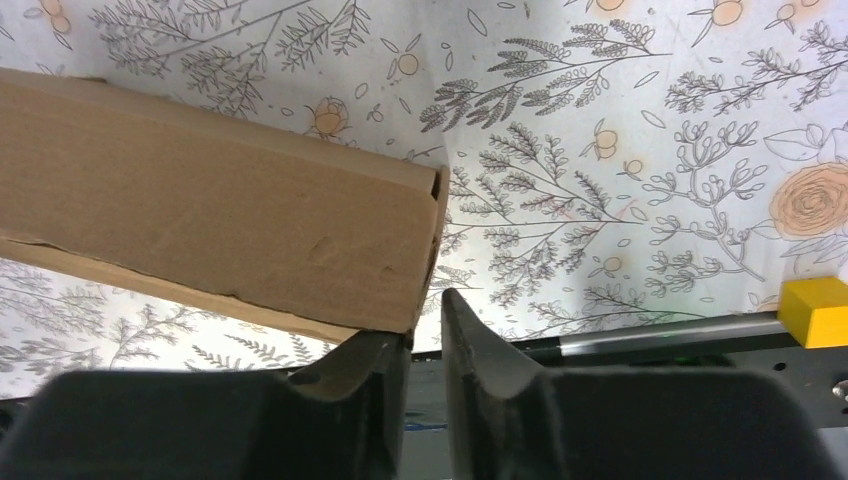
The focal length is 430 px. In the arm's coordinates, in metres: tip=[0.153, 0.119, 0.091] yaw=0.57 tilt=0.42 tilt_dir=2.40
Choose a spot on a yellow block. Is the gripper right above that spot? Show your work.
Yellow block: at (815, 310)
Going straight down, the gripper lands at: (446, 203)
Offset right in the image ≈ 0.183 m
Offset up in the image ≈ -0.041 m
Image right, in the arm's axes = (cos(yaw), sin(yaw)) = (cos(0.57), sin(0.57)) = (0.842, 0.540)
Image up, in the arm's axes = (-sin(yaw), cos(yaw)) = (-0.540, 0.842)
Move = offset right × image right + offset up × image up = 0.183 × (0.842, 0.540) + (-0.041) × (-0.540, 0.842) = (0.176, 0.064) m
Goal = tip + move = (0.153, 0.119) + (0.176, 0.064) = (0.329, 0.183) m
Length of the move = √(0.176² + 0.064²) = 0.187 m
Lined up (within 0.02 m)? 0.187 ≥ 0.02, so no
